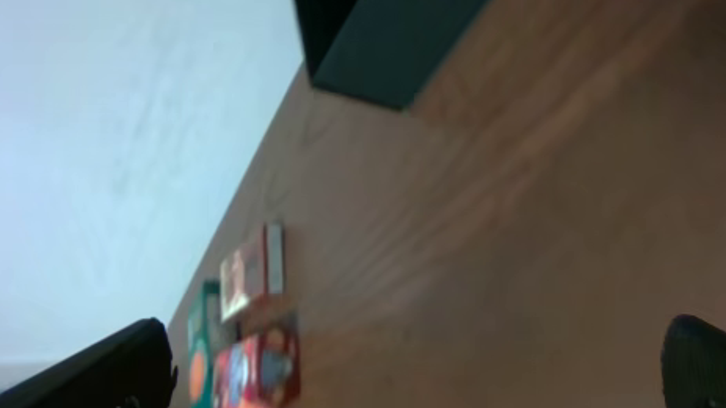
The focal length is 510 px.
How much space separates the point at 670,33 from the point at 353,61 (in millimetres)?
199

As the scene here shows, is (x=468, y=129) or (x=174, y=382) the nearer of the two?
(x=468, y=129)

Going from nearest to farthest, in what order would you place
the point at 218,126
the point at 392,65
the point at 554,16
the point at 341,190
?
the point at 554,16
the point at 392,65
the point at 341,190
the point at 218,126

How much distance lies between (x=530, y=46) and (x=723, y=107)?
11.9 centimetres

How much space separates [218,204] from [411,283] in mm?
534

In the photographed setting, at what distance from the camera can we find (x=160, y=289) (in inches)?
38.65

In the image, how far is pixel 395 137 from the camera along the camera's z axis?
40.0cm

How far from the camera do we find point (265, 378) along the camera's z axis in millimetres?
481

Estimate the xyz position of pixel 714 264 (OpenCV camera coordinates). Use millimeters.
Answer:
(135, 24, 185)

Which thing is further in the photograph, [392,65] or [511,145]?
[392,65]

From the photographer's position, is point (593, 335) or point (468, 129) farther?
point (468, 129)

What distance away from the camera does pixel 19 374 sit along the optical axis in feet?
3.732

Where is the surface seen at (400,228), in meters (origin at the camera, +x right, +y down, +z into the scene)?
(0.029, 0.018, 0.377)

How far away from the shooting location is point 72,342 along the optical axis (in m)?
1.092

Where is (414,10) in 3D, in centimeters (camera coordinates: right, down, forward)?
(3.4, -12.5, 32.0)

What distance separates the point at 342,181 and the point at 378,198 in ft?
0.230

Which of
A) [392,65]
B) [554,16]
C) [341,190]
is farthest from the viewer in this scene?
[341,190]

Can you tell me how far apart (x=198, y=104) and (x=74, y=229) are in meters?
0.325

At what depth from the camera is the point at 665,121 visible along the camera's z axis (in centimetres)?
20.7

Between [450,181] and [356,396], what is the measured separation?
0.187m

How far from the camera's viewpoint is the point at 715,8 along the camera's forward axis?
19.3cm

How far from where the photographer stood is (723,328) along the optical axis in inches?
7.08

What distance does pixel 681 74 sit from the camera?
203 mm
